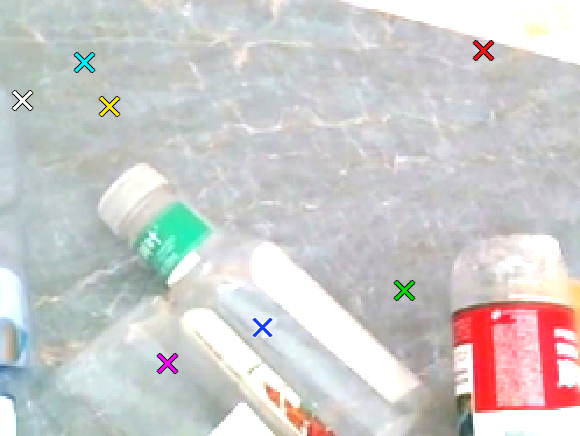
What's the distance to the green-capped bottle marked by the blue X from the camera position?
40.2 centimetres from the camera.
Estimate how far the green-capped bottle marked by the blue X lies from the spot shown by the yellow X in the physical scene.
Roughly 18.5 centimetres in a straight line.
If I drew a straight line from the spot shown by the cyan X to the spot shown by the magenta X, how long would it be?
Straight line: 20.4 centimetres.
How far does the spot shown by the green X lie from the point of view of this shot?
52.5 centimetres or so.
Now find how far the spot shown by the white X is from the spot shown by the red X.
approx 40.6 centimetres
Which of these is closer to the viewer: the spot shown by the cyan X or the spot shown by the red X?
The spot shown by the cyan X is the nearer one.
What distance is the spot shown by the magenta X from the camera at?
About 42.2 centimetres from the camera.
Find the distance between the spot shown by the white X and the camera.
It's roughly 47.2 centimetres from the lens.
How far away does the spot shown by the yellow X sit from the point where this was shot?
Close to 49.6 centimetres.
